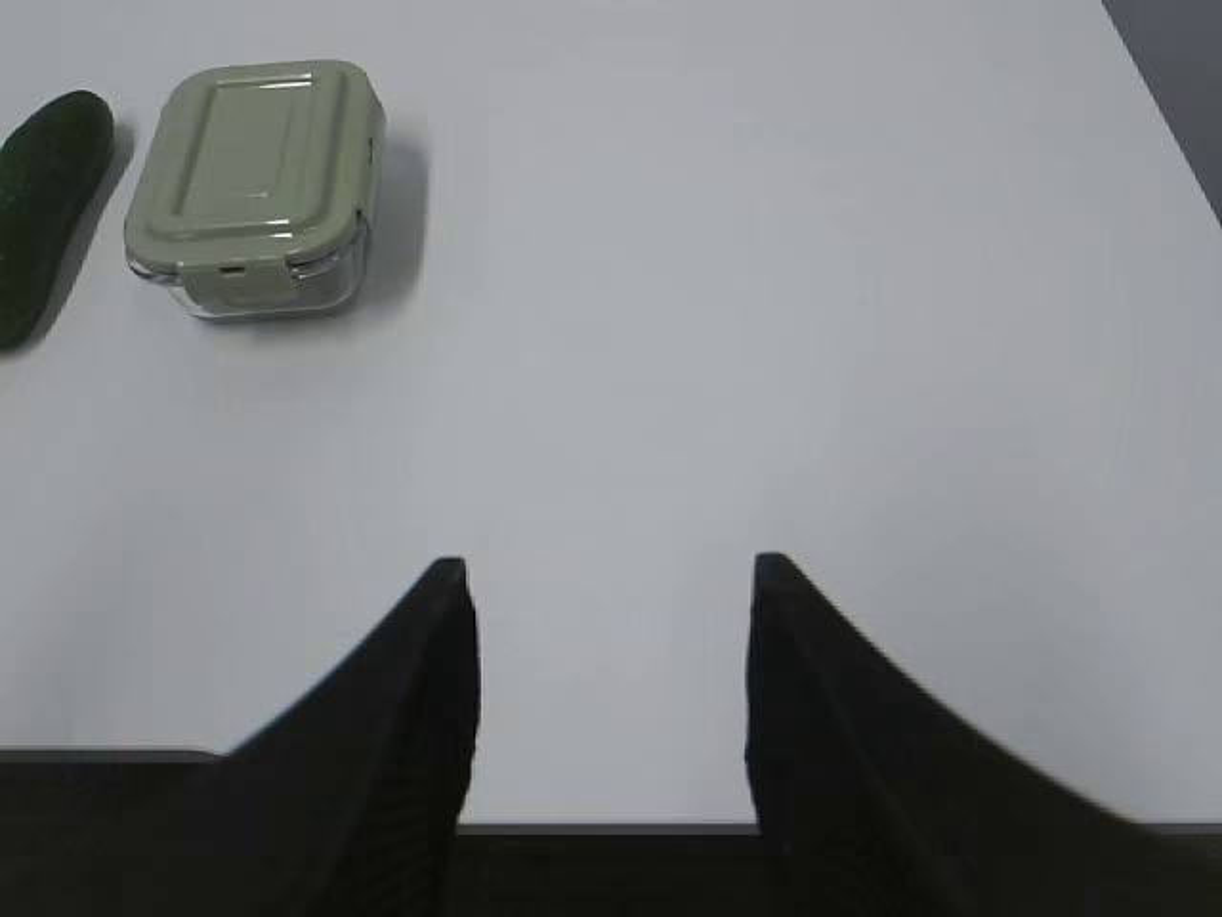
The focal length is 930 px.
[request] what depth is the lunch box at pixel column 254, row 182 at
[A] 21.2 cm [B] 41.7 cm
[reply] B
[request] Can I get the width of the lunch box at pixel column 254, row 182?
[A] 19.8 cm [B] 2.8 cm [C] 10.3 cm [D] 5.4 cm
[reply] C
